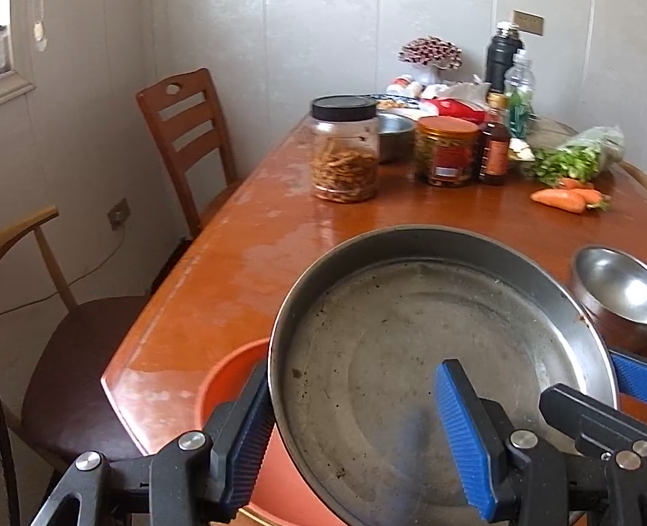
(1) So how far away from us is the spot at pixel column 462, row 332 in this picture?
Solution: 152 millimetres.
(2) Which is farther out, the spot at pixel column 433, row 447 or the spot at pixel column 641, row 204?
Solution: The spot at pixel column 641, row 204.
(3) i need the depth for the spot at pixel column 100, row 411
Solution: 582 millimetres.
